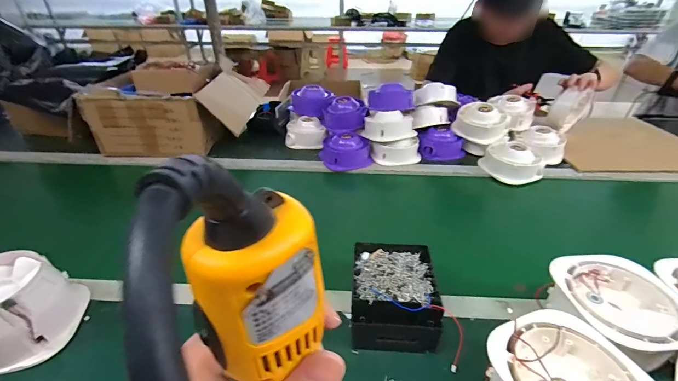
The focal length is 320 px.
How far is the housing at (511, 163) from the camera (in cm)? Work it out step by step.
Opposite edges: (477, 163), (544, 163)
Physical span ≈ 17.5 cm
Apparent span = 544 - 477 = 67 px
Depth = focal length × physical span / apparent span = 320 × 17.5 / 67 = 83.6 cm
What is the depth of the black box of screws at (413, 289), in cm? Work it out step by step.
Opposite edges: (396, 244), (396, 351)
Physical span ≈ 15.7 cm
Apparent span = 351 - 244 = 107 px
Depth = focal length × physical span / apparent span = 320 × 15.7 / 107 = 47.0 cm
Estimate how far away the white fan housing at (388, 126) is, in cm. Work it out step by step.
Opposite edges: (360, 133), (416, 131)
Physical span ≈ 15.7 cm
Apparent span = √((416 - 360)² + (133 - 131)²) = 56 px
Depth = focal length × physical span / apparent span = 320 × 15.7 / 56 = 89.7 cm
